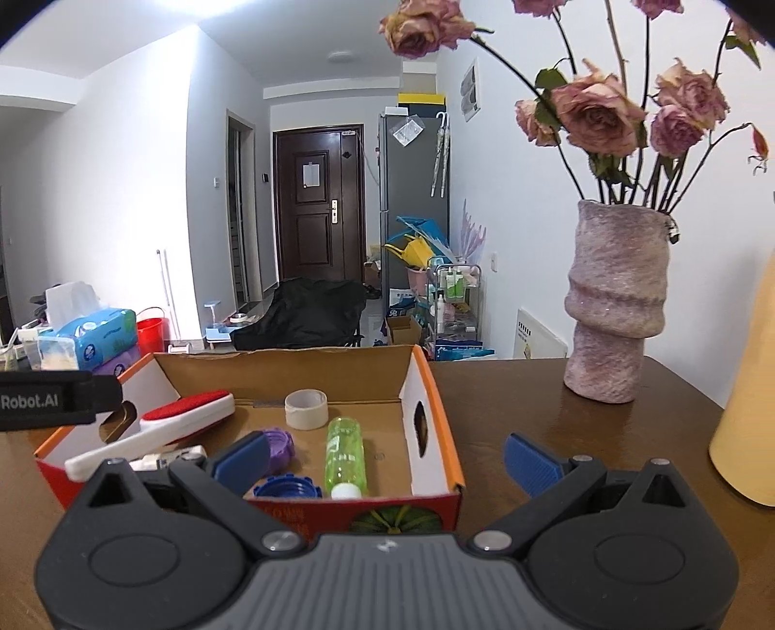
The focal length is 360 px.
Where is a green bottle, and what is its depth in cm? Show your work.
Pixel: (345, 462)
Edge pixels: (326, 458), (364, 458)
Size in the image = 364 - 326 = 38 px
Physical size ≈ 3.1 cm
Depth = focal length * physical size / size in the image = 360 * 3.1 / 38 = 29.4 cm
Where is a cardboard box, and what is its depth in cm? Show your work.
Pixel: (405, 331)
Edge pixels: (387, 330), (421, 330)
Size in the image = 421 - 387 = 34 px
Physical size ≈ 20.5 cm
Depth = focal length * physical size / size in the image = 360 * 20.5 / 34 = 217.1 cm
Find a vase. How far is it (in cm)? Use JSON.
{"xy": [617, 276], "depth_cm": 33.2}
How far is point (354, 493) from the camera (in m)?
0.245
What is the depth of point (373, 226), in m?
4.391
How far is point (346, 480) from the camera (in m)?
0.255
